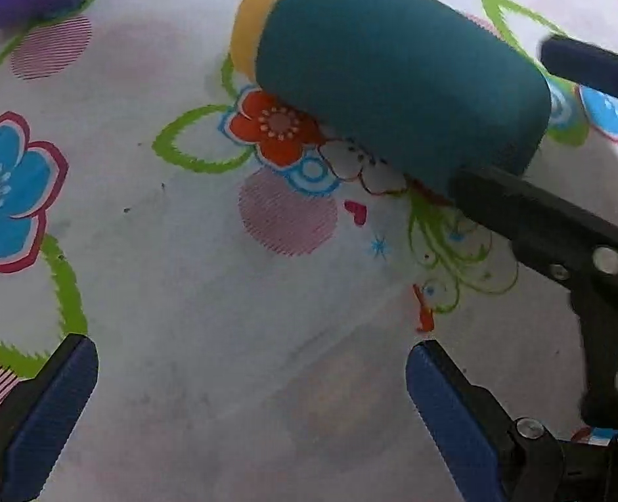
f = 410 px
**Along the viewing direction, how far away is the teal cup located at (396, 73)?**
About 0.116m.

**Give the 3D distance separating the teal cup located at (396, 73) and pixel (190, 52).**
About 0.111m.

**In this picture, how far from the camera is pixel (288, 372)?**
About 0.134m.

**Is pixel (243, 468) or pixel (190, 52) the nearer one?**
Pixel (243, 468).

